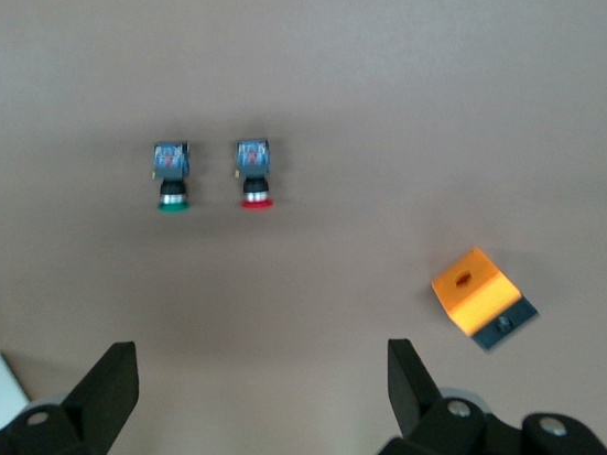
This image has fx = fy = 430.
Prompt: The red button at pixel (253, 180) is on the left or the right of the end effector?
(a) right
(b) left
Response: (b) left

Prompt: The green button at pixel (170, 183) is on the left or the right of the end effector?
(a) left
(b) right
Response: (a) left

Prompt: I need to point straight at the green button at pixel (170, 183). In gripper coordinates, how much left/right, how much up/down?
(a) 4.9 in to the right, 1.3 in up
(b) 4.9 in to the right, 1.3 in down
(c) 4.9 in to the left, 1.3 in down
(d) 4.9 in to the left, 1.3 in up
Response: (d) 4.9 in to the left, 1.3 in up

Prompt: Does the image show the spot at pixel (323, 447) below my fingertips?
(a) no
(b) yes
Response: (b) yes

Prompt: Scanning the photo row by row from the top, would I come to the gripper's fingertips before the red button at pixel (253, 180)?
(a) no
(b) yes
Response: (a) no

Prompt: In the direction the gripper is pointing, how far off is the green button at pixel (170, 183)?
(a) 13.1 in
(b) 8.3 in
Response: (a) 13.1 in

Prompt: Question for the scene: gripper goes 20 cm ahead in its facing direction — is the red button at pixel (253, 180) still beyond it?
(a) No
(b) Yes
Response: (b) Yes

